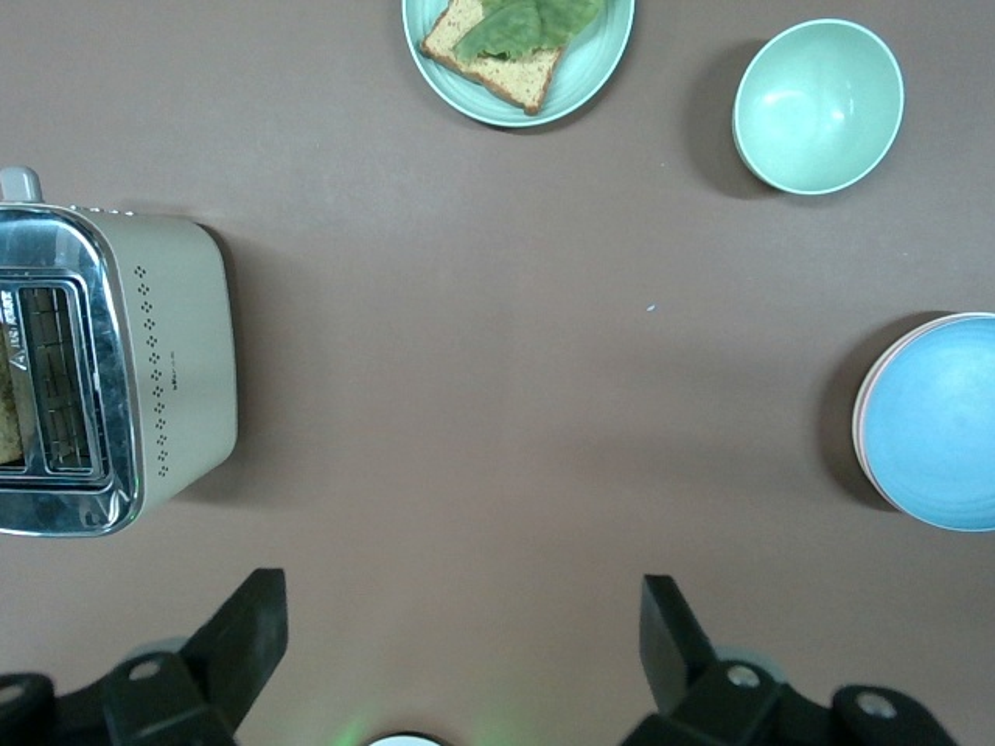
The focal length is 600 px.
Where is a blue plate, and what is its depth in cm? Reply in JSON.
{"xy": [933, 425], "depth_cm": 57.2}
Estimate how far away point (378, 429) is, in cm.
61.8
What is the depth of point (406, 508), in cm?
63.3
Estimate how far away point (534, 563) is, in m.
0.638
